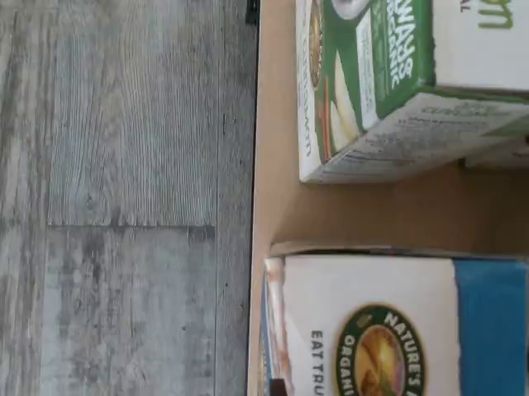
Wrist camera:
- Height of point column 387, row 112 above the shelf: 0.176 meters
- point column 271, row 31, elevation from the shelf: 0.000 meters
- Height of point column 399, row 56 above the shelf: 0.191 meters
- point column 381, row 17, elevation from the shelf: 0.179 meters
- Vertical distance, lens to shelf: 0.325 meters
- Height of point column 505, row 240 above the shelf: 0.000 meters
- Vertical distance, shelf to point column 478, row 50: 0.200 meters
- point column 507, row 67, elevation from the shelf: 0.200 meters
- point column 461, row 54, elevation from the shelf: 0.201 meters
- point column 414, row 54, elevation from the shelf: 0.198 meters
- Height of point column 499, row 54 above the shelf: 0.200 meters
